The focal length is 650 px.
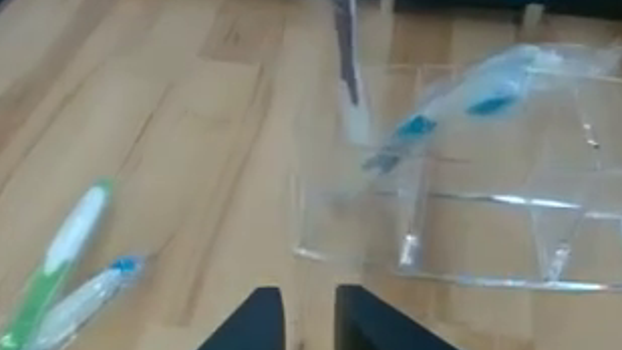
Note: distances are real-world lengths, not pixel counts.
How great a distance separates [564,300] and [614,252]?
0.044 metres

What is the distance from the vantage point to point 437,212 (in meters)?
0.356

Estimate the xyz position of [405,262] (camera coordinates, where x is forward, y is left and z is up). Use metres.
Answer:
(0.330, -0.046, -0.044)

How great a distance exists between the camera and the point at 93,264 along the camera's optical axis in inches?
12.73

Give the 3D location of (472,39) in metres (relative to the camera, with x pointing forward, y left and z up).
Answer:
(0.481, -0.114, 0.097)

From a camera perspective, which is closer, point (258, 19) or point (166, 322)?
point (166, 322)

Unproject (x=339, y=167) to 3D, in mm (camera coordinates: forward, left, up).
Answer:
(380, -15, 4)

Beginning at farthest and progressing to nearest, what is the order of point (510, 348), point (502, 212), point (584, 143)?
point (584, 143), point (502, 212), point (510, 348)

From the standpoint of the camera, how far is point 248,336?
0.082 meters

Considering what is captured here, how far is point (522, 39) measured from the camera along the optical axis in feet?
1.580

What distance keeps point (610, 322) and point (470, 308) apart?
0.207ft

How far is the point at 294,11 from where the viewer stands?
1.664ft

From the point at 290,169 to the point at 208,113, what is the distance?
74 mm

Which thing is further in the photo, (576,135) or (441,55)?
(441,55)

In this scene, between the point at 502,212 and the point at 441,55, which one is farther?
the point at 441,55

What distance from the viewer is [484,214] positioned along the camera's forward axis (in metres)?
0.356

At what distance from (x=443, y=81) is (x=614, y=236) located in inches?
5.93

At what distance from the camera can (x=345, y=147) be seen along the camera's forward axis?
15.44 inches

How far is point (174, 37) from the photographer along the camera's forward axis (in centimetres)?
47.7

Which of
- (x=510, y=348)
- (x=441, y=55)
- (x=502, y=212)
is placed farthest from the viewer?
(x=441, y=55)

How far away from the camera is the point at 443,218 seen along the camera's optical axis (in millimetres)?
353

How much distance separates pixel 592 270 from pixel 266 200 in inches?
6.63

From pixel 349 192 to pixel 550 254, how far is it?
0.107 meters
